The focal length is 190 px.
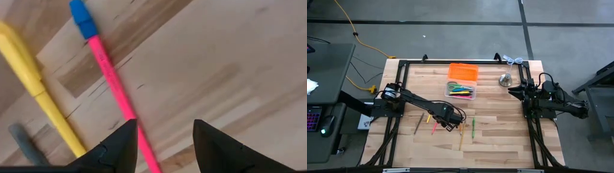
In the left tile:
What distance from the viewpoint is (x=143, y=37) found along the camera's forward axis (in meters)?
0.131

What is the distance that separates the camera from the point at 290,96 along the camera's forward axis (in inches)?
5.30

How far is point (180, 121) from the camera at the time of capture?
0.489 ft

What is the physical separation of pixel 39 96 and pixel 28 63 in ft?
0.083

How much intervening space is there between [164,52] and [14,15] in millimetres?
107

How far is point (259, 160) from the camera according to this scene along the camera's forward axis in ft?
0.201

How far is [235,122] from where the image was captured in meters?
0.145

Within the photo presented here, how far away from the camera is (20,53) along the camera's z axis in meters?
0.139

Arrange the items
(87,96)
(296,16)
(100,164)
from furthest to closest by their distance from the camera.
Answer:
1. (87,96)
2. (296,16)
3. (100,164)

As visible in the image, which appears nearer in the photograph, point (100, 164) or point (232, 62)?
point (100, 164)

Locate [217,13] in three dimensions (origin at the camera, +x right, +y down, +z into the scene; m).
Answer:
(0.040, -0.045, 0.122)

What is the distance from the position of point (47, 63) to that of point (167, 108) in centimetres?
9.6

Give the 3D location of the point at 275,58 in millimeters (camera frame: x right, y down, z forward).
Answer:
(79, -18, 127)

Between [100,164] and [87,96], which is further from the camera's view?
[87,96]

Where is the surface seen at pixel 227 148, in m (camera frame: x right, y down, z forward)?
(0.027, 0.023, 0.070)

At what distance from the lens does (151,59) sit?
0.136m

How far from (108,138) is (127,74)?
2.69 inches

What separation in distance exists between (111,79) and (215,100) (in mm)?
76

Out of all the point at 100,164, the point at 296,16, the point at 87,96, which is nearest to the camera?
the point at 100,164

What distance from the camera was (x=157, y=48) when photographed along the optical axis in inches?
5.23

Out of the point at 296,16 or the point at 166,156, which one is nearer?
the point at 296,16

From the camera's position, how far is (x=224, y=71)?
134 mm

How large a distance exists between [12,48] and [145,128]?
0.113m
